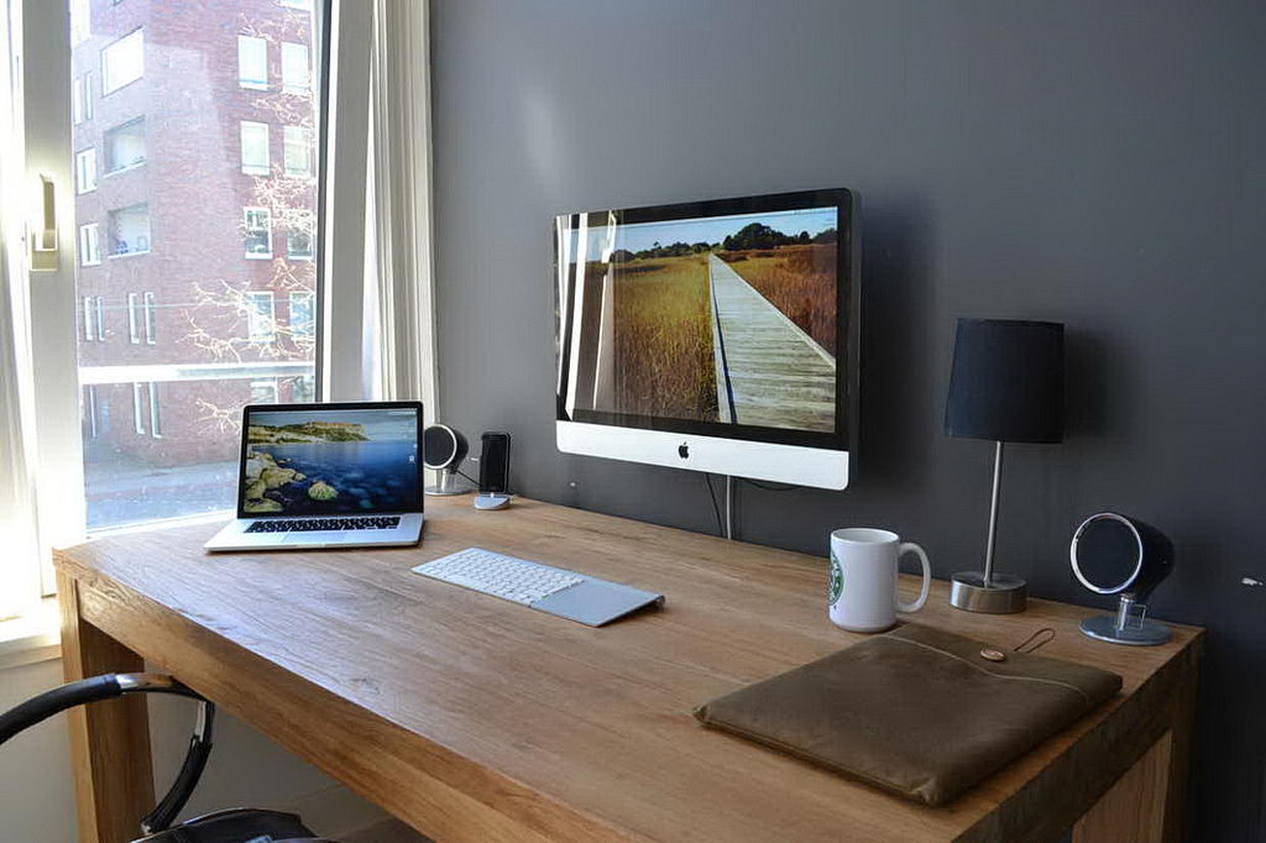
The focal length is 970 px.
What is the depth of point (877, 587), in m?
1.328
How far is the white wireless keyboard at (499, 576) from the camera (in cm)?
161.9
